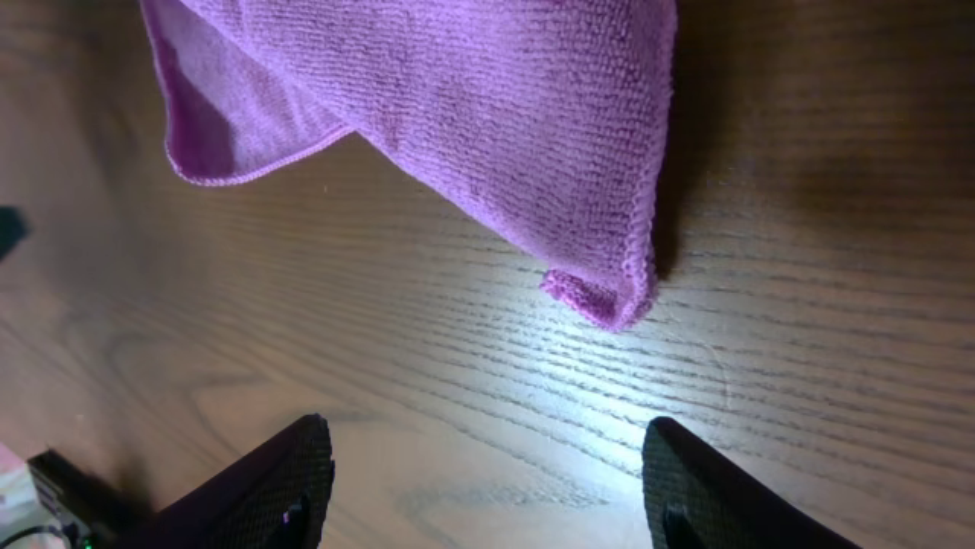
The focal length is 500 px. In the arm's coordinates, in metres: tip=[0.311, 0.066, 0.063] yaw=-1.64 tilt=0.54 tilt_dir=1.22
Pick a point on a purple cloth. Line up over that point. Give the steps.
Purple cloth: at (506, 92)
Where the gripper would land: (602, 324)
Offset right in the picture: about -0.021 m
Offset up in the picture: about 0.069 m
Picture right, in the arm's axes = (cos(yaw), sin(yaw)) = (cos(-1.64), sin(-1.64)) = (-0.069, -0.998)
Picture up, in the arm's axes = (-sin(yaw), cos(yaw)) = (0.998, -0.069)
Move = offset right * picture right + offset up * picture up = -0.021 * (-0.069, -0.998) + 0.069 * (0.998, -0.069) = (0.070, 0.016) m
New position = tip + move = (0.311, 0.066) + (0.070, 0.016) = (0.381, 0.082) m
Distance to move = sqrt(0.070^2 + 0.016^2) = 0.072 m
Lined up to begin with (within 0.02 m)? 0.072 >= 0.02, so no
